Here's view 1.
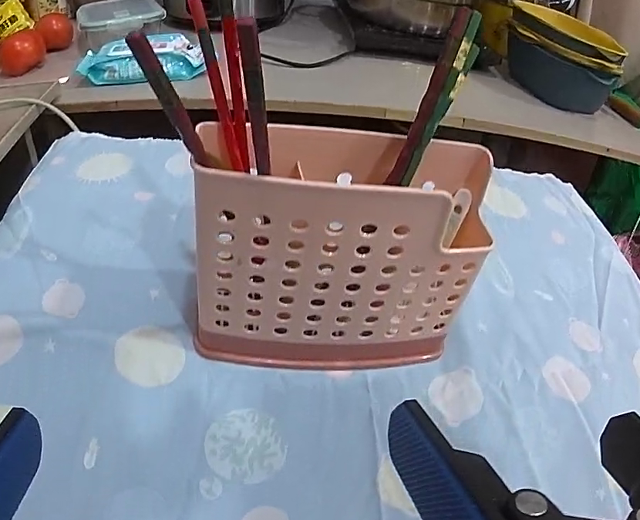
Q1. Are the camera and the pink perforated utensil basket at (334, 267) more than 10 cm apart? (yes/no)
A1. yes

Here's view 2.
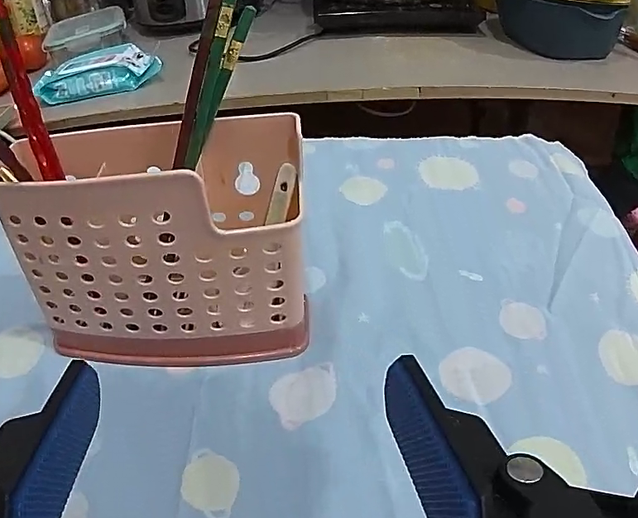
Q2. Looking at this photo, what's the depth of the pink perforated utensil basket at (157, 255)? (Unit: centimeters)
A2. Depth: 27.7 cm.

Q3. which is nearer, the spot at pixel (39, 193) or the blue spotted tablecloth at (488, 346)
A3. The nearer one is the spot at pixel (39, 193).

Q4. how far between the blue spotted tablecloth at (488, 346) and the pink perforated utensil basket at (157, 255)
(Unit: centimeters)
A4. Somewhere around 22.3 cm.

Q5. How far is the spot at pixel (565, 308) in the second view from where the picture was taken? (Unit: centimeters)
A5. Looks like 35.7 cm.

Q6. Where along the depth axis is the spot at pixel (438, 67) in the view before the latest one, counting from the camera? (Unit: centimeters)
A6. Approximately 25.8 cm.

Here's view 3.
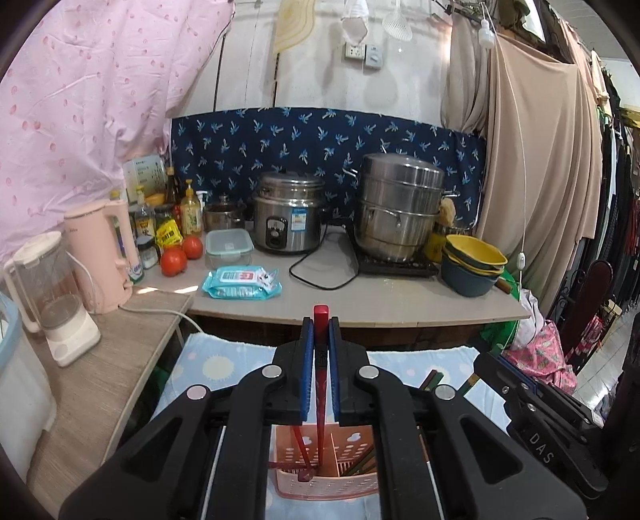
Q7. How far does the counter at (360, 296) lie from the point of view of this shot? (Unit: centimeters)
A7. 65.8 cm from the camera.

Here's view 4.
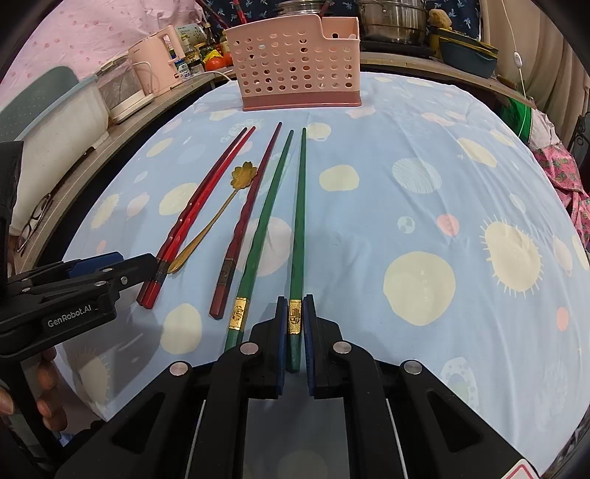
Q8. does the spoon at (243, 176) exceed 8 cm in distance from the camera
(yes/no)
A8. yes

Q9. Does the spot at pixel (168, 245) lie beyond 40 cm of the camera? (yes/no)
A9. no

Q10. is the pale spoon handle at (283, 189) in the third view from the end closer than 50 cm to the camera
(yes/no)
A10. yes

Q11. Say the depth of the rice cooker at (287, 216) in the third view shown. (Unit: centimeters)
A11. Around 75.3 cm.

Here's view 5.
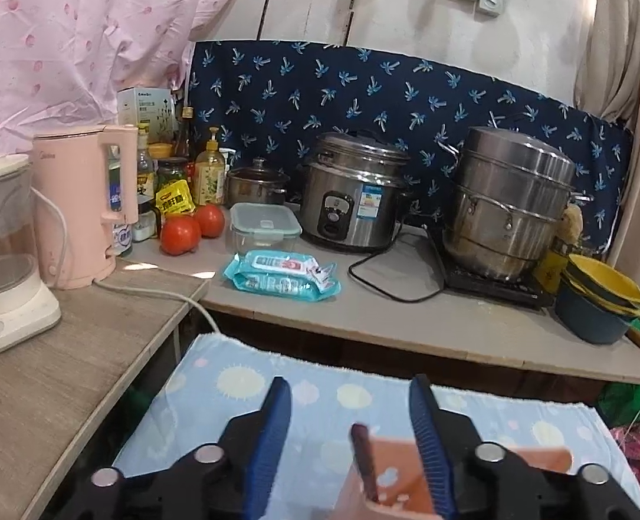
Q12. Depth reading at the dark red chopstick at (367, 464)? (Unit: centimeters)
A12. The camera is 15.0 cm from the dark red chopstick at (367, 464).

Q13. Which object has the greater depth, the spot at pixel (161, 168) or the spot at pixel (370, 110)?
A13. I think the spot at pixel (370, 110).

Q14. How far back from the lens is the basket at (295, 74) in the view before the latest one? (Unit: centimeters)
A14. About 25.0 cm from the camera.

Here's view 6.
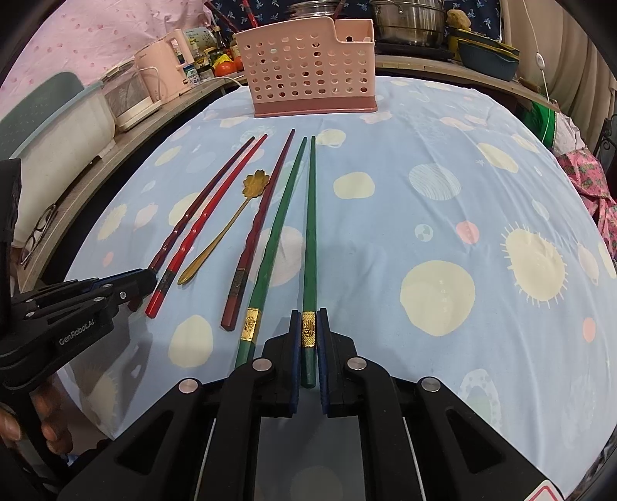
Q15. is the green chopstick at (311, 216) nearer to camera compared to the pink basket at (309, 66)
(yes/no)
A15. yes

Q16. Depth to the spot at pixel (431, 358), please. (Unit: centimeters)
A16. It's about 10.3 cm away.

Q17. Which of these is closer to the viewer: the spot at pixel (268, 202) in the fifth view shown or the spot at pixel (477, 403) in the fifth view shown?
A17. The spot at pixel (477, 403) in the fifth view shown is nearer.

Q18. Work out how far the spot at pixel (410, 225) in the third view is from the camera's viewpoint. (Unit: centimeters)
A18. Its depth is about 69.2 cm.

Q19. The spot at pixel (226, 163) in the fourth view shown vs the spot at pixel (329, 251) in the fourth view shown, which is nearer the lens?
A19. The spot at pixel (329, 251) in the fourth view shown is closest.

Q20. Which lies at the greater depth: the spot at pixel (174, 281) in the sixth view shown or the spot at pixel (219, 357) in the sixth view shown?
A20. The spot at pixel (174, 281) in the sixth view shown is farther.

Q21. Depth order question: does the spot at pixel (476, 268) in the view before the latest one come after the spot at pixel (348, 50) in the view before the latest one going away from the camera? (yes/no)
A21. no

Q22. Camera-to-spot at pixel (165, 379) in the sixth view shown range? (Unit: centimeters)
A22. It's about 11.5 cm away.

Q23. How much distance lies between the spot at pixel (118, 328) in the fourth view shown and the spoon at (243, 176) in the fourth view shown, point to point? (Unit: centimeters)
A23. They're about 17.0 cm apart.

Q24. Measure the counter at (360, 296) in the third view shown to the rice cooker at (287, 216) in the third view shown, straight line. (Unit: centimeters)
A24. Straight line: 32.7 cm.

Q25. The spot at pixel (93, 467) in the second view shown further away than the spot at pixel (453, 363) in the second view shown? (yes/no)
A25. no

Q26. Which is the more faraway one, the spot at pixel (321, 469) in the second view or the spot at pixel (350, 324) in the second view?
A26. Farther: the spot at pixel (350, 324) in the second view

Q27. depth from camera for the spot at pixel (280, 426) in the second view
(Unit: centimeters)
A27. Maybe 29.5 cm.

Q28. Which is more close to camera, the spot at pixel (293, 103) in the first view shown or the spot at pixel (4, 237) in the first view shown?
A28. Pretty sure it's the spot at pixel (4, 237) in the first view shown.

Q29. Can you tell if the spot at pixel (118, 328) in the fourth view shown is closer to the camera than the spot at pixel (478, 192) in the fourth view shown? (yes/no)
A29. yes

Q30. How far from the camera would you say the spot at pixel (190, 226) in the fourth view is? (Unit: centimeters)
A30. Maybe 17.8 cm.

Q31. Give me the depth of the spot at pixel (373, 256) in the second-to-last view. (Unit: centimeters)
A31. That's 86.0 cm.

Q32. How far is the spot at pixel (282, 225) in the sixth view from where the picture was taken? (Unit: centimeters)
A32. The depth is 17.0 cm.

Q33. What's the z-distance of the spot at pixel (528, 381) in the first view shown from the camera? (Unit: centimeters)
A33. 33.9 cm from the camera.

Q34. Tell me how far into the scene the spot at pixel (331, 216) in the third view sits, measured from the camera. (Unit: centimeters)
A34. About 110.8 cm from the camera.

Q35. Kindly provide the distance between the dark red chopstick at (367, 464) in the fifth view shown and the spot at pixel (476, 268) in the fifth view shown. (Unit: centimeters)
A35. About 69.1 cm.

